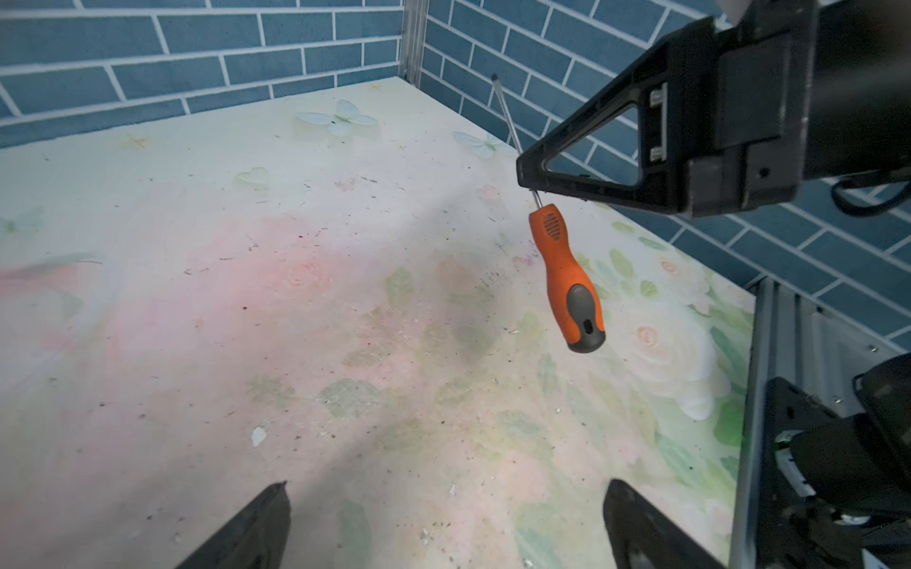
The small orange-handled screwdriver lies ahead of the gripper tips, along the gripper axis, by 10.0 centimeters.
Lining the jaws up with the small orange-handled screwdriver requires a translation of 7.5 centimeters to the right and 0.9 centimeters up.
